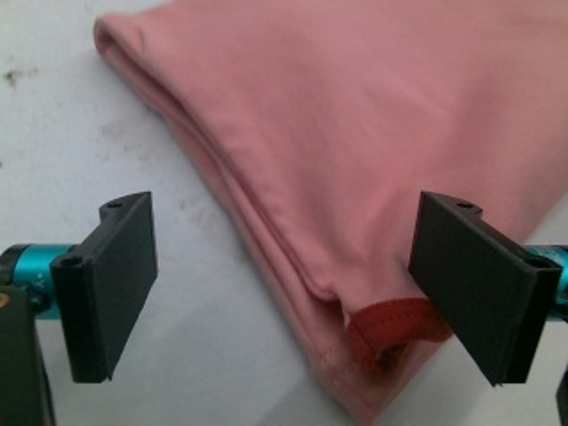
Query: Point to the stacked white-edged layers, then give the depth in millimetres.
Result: Stacked white-edged layers not found.
